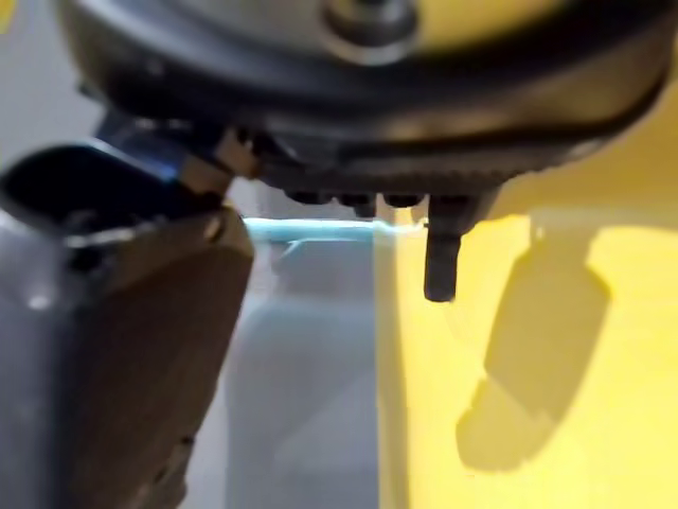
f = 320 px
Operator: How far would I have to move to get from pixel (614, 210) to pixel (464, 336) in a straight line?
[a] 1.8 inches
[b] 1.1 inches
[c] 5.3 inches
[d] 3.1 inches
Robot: d
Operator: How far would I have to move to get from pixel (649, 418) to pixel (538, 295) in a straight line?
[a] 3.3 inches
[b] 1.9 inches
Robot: b
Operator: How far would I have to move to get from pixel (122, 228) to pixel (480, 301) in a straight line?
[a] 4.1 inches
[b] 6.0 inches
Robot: b
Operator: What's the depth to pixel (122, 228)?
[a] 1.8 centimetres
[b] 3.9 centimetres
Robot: b
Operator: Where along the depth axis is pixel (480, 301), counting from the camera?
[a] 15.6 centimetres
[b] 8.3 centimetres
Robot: a
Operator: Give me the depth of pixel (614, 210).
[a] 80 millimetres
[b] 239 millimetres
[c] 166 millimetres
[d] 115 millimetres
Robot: d
